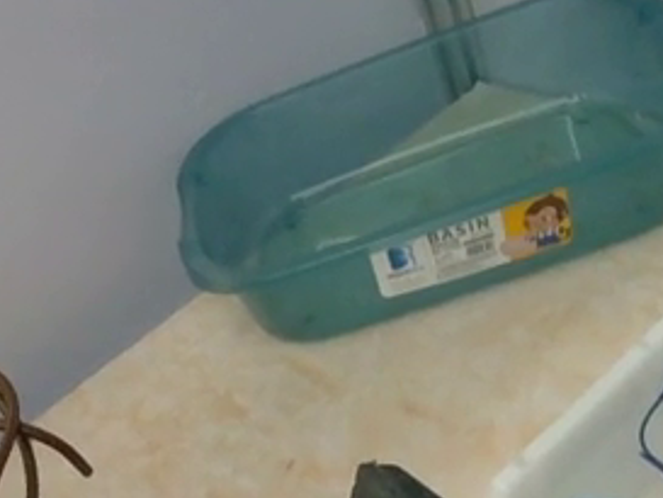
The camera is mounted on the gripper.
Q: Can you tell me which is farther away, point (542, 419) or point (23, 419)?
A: point (23, 419)
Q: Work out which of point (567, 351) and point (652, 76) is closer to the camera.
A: point (567, 351)
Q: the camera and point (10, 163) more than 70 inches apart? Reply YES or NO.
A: NO
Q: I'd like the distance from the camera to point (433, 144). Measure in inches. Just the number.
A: 35.0
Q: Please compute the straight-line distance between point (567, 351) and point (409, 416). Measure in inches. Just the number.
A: 4.0
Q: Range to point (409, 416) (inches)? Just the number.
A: 25.6
